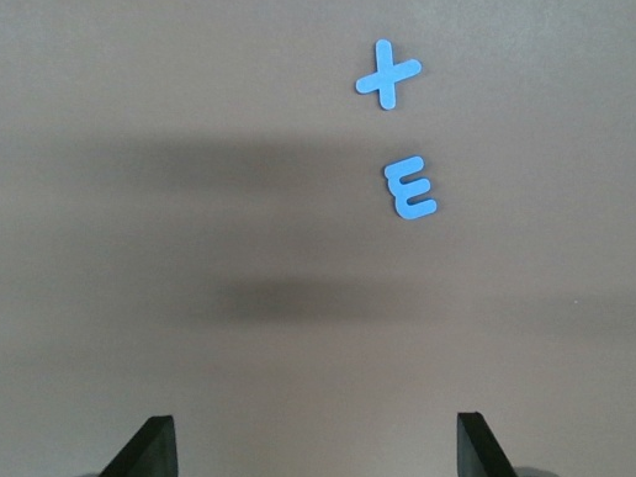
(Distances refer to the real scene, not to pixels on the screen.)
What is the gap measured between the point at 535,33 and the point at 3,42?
30.6 cm

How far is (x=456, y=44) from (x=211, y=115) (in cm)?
14.8

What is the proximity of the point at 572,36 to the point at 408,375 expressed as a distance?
23.4 cm

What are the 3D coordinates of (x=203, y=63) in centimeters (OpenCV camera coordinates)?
(-6.6, -10.2, 28.2)

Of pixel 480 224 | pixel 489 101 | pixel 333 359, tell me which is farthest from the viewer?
pixel 333 359

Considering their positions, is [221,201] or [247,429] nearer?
[221,201]

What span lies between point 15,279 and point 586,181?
38.1 centimetres

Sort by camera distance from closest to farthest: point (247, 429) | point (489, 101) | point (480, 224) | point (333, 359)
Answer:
point (489, 101), point (480, 224), point (333, 359), point (247, 429)

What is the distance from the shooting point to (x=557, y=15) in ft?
0.828

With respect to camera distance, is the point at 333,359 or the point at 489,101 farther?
the point at 333,359

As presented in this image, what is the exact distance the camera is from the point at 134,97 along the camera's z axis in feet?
0.962

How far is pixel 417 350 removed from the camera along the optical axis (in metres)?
0.324

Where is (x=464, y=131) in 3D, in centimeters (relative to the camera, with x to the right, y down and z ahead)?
(8.6, -6.3, 27.7)

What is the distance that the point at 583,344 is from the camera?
1.013 feet

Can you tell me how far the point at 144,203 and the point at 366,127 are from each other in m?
0.149

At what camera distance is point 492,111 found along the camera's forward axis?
27.1 cm

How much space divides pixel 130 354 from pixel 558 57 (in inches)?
13.37

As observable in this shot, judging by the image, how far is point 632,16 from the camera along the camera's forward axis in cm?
24.8

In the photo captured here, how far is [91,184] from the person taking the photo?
12.32 inches

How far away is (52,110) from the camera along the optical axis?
0.988 ft

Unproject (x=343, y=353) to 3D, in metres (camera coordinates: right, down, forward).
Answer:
(0.018, 0.080, 0.331)

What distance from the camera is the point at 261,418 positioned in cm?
35.5

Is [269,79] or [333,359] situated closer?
[269,79]
